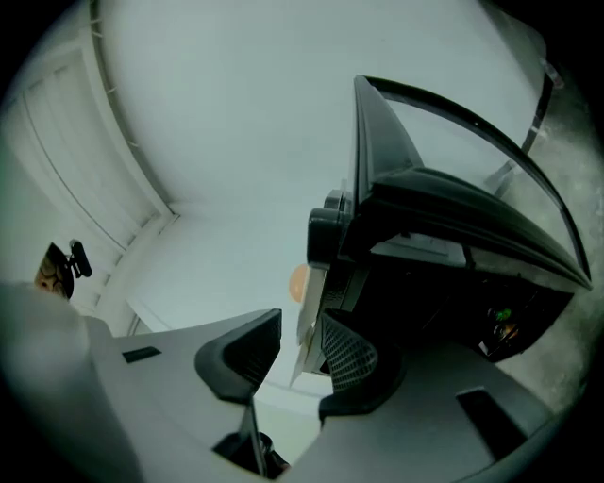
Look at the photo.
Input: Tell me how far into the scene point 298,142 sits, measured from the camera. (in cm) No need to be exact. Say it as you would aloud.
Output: sixty-one centimetres
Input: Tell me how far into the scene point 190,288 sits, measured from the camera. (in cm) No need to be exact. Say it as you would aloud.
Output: eighty-four centimetres
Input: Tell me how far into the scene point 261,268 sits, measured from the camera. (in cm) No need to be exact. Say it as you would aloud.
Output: ninety centimetres
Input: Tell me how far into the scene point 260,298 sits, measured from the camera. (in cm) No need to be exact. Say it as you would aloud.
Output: seventy-eight centimetres
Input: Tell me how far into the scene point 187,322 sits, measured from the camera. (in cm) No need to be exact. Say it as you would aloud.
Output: seventy centimetres
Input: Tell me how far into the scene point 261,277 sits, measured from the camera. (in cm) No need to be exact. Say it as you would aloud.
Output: eighty-six centimetres
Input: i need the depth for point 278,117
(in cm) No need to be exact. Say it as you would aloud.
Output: fifty-two centimetres
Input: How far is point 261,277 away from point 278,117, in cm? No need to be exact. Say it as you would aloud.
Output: eighty-seven centimetres
